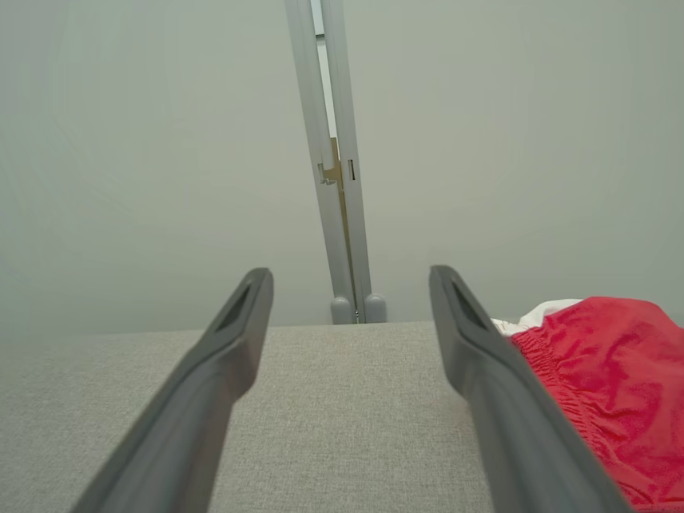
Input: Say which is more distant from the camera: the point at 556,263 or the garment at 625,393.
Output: The point at 556,263
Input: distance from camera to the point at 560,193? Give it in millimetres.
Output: Approximately 628 millimetres
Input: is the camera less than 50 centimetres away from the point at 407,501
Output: Yes
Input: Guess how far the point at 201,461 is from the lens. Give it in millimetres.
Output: Approximately 67 millimetres
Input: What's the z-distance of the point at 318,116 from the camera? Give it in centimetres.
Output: Approximately 62.3 centimetres
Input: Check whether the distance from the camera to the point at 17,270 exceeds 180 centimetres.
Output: No
